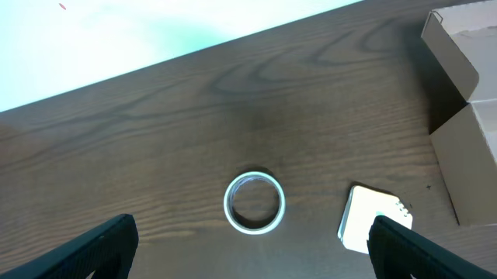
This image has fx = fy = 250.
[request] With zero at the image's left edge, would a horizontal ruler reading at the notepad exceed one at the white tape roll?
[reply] yes
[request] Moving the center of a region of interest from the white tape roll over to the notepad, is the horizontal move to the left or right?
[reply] right
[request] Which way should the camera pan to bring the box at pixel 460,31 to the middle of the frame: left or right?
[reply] right
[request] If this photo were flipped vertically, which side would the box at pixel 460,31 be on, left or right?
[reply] right
